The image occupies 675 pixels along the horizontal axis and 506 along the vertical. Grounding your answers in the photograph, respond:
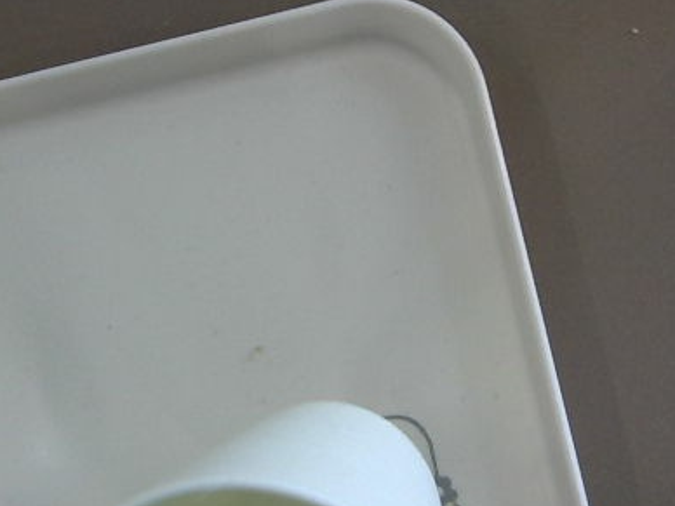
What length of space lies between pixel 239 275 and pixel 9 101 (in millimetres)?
88

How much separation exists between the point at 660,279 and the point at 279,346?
11.4 centimetres

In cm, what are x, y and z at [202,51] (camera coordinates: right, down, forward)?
(-4.0, -6.1, 24.1)

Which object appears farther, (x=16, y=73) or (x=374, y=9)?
(x=16, y=73)

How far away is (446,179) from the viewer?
0.236 meters

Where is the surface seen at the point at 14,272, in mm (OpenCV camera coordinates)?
(-98, 6, 253)

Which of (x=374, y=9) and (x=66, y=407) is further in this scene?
(x=66, y=407)

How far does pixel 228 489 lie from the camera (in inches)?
8.06

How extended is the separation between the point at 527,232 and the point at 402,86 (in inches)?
2.26

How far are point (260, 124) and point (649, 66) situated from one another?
11.7 centimetres

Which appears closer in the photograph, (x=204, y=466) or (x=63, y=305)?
(x=204, y=466)

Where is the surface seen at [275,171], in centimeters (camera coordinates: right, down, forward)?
(-1.9, -2.5, 24.3)

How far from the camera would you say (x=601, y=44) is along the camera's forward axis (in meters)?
0.231

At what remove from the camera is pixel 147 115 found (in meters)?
0.247

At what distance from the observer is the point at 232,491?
0.703 feet

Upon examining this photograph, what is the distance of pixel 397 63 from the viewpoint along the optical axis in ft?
0.777

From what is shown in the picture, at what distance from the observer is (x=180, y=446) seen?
249 mm

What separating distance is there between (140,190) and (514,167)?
11.3cm

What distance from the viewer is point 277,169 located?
24.2 cm

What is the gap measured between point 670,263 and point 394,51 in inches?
4.04

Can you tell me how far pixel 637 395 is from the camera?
0.233 m
